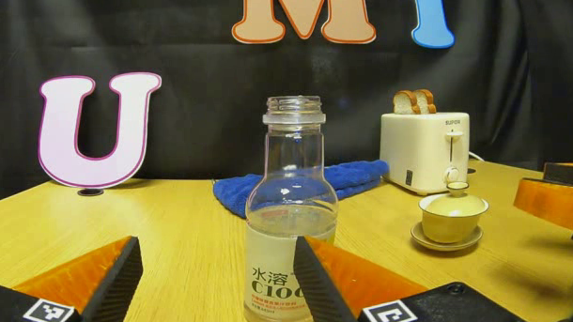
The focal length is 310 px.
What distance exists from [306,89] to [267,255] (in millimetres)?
551

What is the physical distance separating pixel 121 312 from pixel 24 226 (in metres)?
0.37

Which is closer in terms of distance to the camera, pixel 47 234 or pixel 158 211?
pixel 47 234

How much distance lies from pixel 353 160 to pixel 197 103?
41.0cm

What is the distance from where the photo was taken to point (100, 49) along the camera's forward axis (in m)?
0.54

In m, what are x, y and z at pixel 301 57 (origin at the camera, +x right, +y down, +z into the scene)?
(0.043, -0.266, 0.655)

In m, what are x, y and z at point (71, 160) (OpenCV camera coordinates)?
(-0.452, 0.016, 0.525)

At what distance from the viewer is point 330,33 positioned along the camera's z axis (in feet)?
2.13

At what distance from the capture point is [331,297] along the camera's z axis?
0.11 m

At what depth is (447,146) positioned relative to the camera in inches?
21.04

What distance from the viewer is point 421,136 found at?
0.54m

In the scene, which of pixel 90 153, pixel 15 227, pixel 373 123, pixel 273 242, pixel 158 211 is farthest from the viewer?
pixel 373 123

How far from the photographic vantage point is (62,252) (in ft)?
0.91

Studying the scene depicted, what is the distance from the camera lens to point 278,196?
190 mm

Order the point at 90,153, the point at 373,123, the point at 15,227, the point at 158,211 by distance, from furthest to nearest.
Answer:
the point at 373,123 → the point at 90,153 → the point at 158,211 → the point at 15,227

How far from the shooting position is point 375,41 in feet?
2.27

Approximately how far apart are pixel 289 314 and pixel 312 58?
0.61 metres

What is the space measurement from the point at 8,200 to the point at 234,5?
2.255ft

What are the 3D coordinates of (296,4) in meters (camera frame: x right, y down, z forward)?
(0.040, -0.408, 0.613)

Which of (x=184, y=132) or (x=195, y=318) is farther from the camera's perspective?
(x=184, y=132)

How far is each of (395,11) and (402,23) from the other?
41mm

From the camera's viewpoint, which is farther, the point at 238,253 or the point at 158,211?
the point at 158,211

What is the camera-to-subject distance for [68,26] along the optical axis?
1.649 feet
